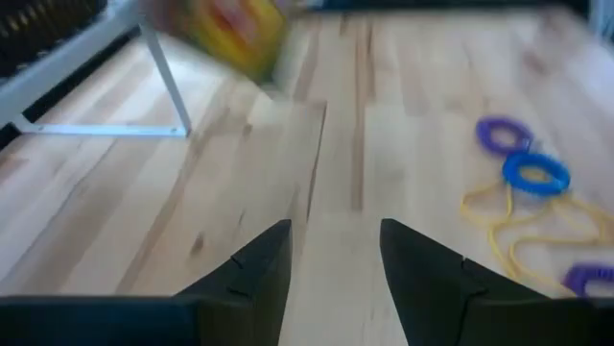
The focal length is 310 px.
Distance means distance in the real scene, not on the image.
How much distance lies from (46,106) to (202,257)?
338mm

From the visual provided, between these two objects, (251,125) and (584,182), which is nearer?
(584,182)

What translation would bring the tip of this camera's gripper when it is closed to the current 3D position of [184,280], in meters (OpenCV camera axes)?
(-0.100, 0.056, 0.114)

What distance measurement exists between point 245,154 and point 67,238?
0.543ft

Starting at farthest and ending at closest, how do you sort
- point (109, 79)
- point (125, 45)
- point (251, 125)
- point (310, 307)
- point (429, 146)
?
1. point (125, 45)
2. point (109, 79)
3. point (251, 125)
4. point (429, 146)
5. point (310, 307)

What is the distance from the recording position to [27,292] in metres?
0.226

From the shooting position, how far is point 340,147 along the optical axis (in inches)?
12.15

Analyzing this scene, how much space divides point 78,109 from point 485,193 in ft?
1.554

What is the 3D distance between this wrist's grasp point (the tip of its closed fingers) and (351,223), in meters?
0.140

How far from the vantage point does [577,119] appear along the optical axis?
12.27 inches

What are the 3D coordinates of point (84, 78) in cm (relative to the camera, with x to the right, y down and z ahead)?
(-32.7, -14.3, 44.8)

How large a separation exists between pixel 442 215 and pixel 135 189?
0.272 meters

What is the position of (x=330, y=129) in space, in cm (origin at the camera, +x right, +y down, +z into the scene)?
(2.2, -5.0, 33.0)

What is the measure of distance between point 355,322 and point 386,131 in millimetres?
193

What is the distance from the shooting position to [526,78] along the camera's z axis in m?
0.369

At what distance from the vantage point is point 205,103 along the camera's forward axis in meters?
0.382

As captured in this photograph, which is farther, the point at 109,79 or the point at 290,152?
the point at 109,79

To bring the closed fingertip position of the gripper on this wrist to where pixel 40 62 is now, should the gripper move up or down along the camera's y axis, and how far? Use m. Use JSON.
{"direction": "up", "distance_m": 0.083}

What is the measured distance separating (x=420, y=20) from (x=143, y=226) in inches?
19.63

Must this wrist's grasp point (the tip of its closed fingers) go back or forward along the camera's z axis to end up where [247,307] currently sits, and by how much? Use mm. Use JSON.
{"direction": "back", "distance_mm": 55}

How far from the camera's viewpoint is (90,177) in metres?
0.306

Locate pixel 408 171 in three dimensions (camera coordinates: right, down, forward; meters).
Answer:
(0.089, -0.004, 0.280)

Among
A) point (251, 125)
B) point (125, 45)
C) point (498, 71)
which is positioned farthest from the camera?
point (125, 45)

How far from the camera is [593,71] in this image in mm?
368

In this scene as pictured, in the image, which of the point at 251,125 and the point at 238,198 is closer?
the point at 238,198

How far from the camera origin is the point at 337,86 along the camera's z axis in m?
0.385

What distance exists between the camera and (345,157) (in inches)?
11.78
